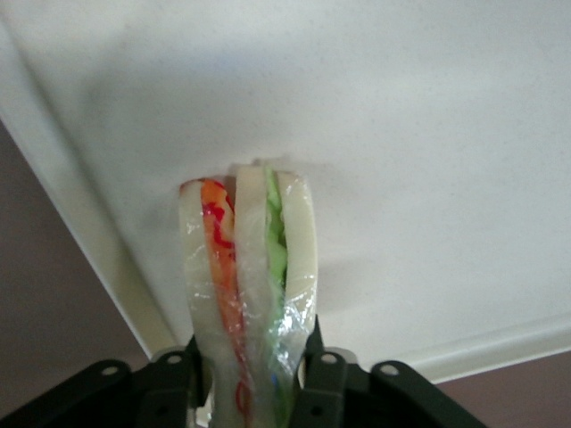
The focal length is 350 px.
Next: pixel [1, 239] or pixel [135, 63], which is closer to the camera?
Pixel [135, 63]
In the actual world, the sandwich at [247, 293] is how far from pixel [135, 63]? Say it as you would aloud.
Ninety millimetres
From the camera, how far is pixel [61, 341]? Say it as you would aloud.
One hundred seventy-eight millimetres
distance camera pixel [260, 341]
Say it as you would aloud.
One hundred eighteen millimetres
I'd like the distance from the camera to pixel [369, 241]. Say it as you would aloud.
One hundred sixty-nine millimetres
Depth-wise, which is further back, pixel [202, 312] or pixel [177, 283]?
Pixel [177, 283]
